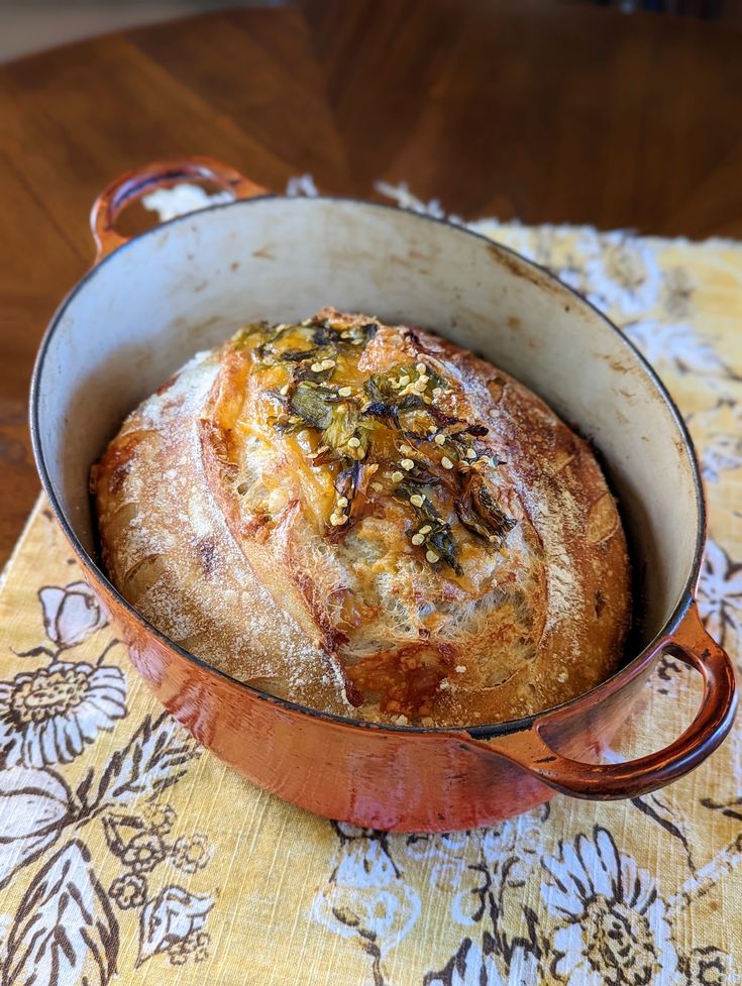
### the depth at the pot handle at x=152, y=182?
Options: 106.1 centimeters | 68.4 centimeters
68.4 centimeters

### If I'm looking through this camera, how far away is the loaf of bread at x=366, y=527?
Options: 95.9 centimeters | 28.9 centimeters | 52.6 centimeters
52.6 centimeters

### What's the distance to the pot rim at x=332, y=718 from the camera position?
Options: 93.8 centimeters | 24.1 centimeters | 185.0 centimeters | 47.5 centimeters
47.5 centimeters

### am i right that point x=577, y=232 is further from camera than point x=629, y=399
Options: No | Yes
Yes

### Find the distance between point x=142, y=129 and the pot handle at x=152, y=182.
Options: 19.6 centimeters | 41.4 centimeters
19.6 centimeters

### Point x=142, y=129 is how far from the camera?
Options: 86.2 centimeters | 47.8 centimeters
86.2 centimeters

